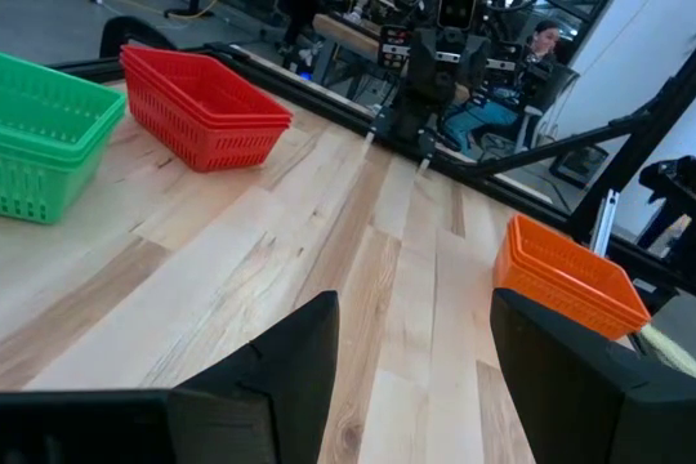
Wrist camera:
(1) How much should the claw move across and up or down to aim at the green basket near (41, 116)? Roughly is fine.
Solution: left 281 mm, then up 33 mm
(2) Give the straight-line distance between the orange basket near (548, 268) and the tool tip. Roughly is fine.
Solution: 364 mm
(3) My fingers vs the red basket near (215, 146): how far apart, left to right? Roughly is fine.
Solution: left 170 mm
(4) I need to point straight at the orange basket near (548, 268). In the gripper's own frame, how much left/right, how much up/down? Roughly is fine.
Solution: right 167 mm, then down 123 mm
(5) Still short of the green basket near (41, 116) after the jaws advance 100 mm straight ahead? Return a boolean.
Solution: true
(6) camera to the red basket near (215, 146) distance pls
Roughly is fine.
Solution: 411 mm
